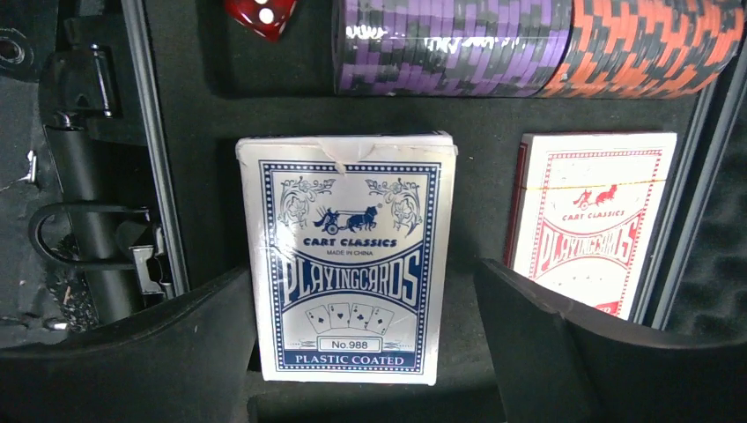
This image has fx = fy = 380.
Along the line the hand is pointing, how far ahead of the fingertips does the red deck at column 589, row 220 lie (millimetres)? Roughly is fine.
14 mm from the fingertips.
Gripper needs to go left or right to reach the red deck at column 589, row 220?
Right, that's it.
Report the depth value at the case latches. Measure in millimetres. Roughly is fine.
Its depth is about 148 mm.
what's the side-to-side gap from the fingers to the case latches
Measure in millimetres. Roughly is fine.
Estimate: 109 mm left.
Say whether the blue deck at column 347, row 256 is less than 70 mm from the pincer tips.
yes
